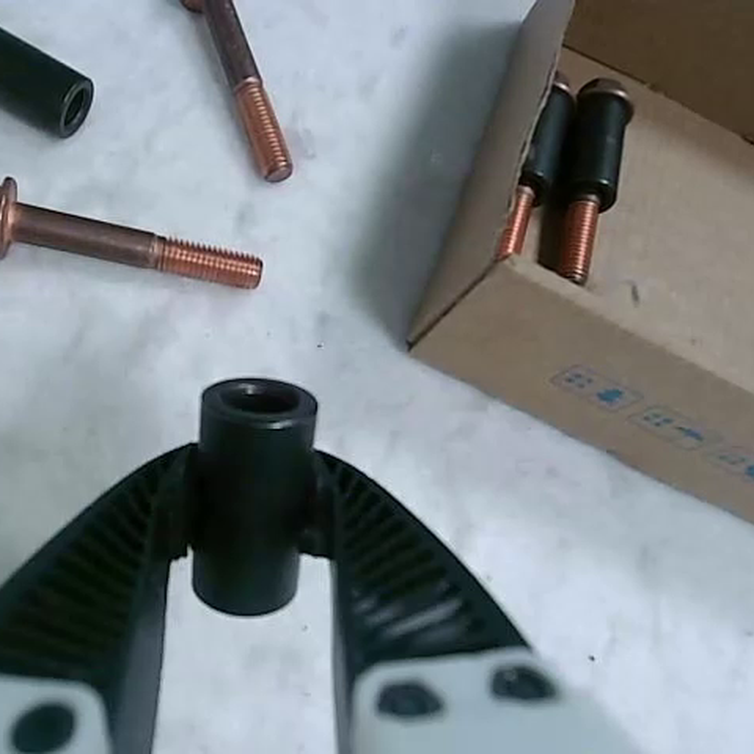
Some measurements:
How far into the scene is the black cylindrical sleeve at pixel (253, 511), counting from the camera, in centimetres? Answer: It's about 11.9 centimetres away.
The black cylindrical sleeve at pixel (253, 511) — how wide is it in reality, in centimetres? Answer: Maybe 2.2 centimetres.
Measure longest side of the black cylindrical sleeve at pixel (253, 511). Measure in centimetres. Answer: It's 4.2 centimetres long.
